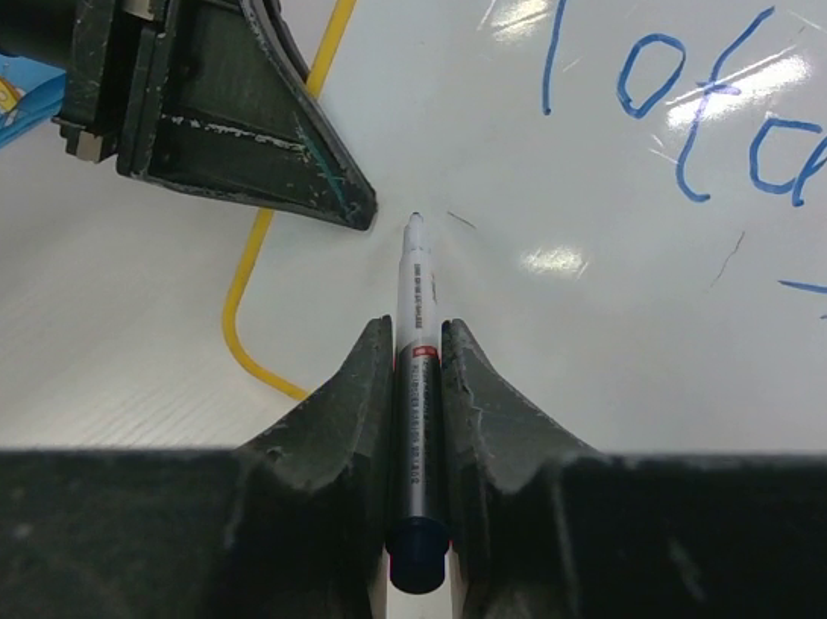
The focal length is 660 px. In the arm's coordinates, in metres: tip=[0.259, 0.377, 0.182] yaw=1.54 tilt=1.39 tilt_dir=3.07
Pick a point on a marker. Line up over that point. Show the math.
Marker: at (418, 521)
Where the gripper would land: (419, 331)
Gap right in the image ≈ -0.008 m
Gap up in the image ≈ -0.045 m
Image right, in the arm's axes = (cos(yaw), sin(yaw)) = (cos(1.54), sin(1.54)) = (0.031, 1.000)
Image up, in the arm's axes = (-sin(yaw), cos(yaw)) = (-1.000, 0.031)
Move = gap right * image right + gap up * image up = -0.008 * (0.031, 1.000) + (-0.045) * (-1.000, 0.031) = (0.045, -0.009) m
Target = tip + move = (0.259, 0.377) + (0.045, -0.009) = (0.304, 0.368) m
Length of the move = sqrt(0.045^2 + (-0.009)^2) = 0.046 m
Lined up to begin with (within 0.02 m)? 0.046 >= 0.02, so no
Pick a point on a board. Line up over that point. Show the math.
Board: at (704, 102)
Where the gripper would land: (419, 331)
Gap right in the image ≈ 0.089 m
Gap up in the image ≈ 0.083 m
Image right, in the arm's axes = (cos(yaw), sin(yaw)) = (cos(1.54), sin(1.54)) = (0.031, 1.000)
Image up, in the arm's axes = (-sin(yaw), cos(yaw)) = (-1.000, 0.031)
Move = gap right * image right + gap up * image up = 0.089 * (0.031, 1.000) + 0.083 * (-1.000, 0.031) = (-0.080, 0.092) m
Target = tip + move = (0.259, 0.377) + (-0.080, 0.092) = (0.179, 0.469) m
Length of the move = sqrt((-0.080)^2 + 0.092^2) = 0.122 m
Lined up to begin with (within 0.02 m)? 0.122 >= 0.02, so no
